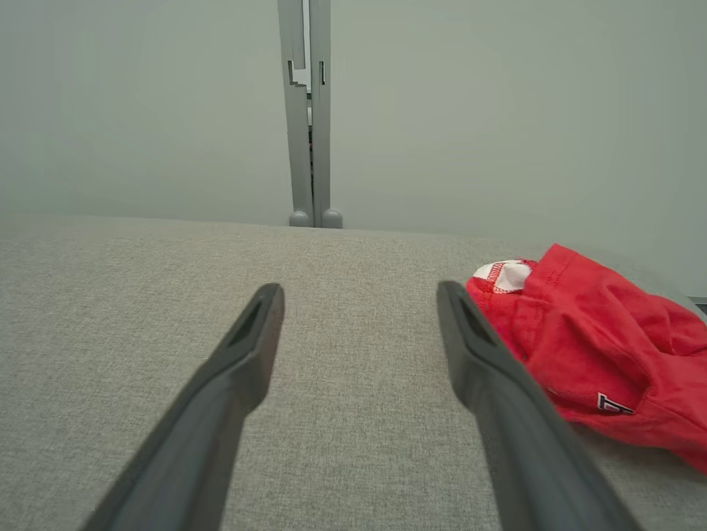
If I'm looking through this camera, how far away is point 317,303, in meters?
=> 0.312 meters
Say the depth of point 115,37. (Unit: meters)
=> 0.483 meters
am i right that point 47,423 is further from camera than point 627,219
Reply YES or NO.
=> NO
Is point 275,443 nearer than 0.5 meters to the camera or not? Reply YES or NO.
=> YES
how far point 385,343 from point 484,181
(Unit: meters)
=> 0.375 meters
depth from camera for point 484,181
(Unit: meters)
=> 0.564 meters
